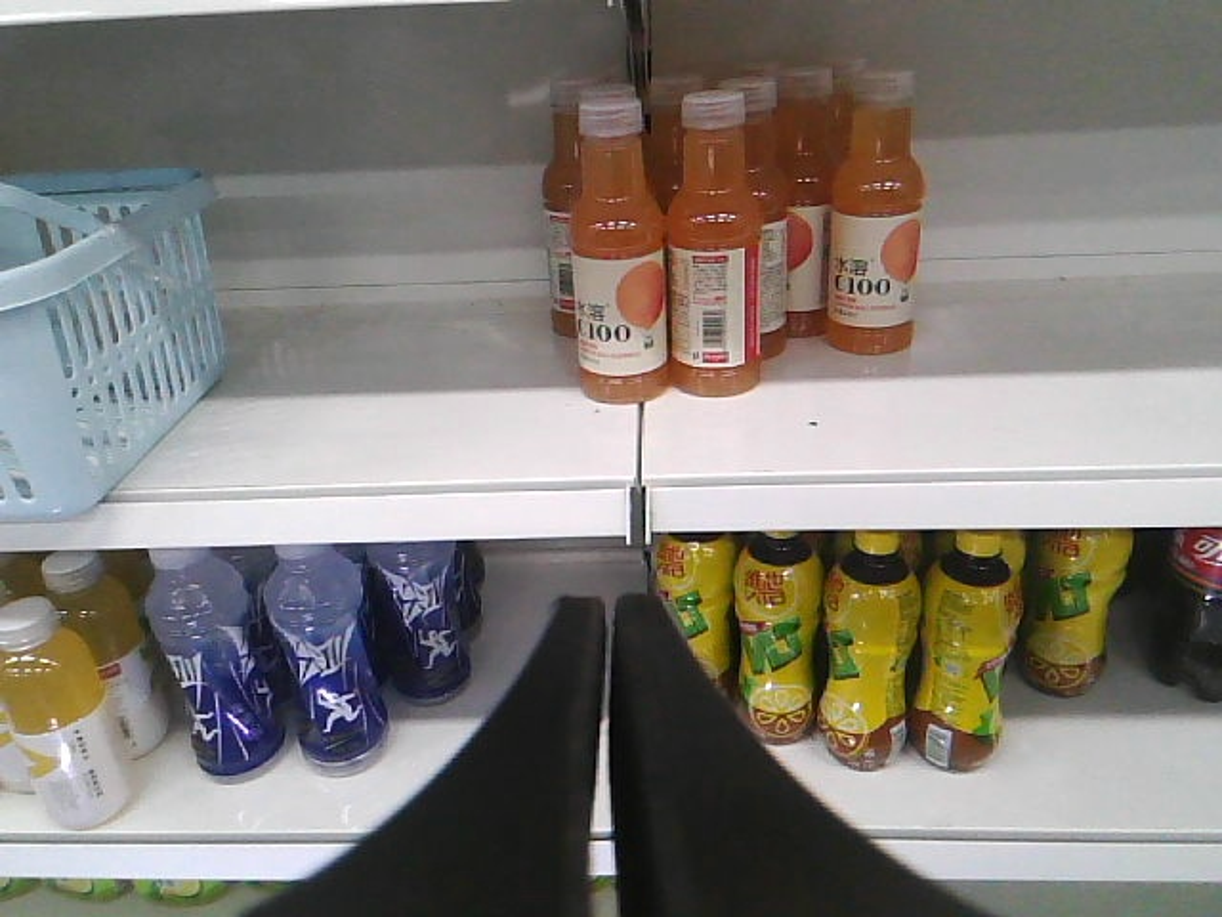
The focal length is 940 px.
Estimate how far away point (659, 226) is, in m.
0.613
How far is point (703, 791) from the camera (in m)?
0.074
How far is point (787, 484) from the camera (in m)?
0.550
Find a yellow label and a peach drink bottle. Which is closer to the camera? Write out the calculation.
Yellow label: at (774, 597), depth ≈ 69.3 cm
Peach drink bottle: at (715, 224), depth ≈ 60.3 cm
Comparison: 60.3 < 69.3
Closer: peach drink bottle
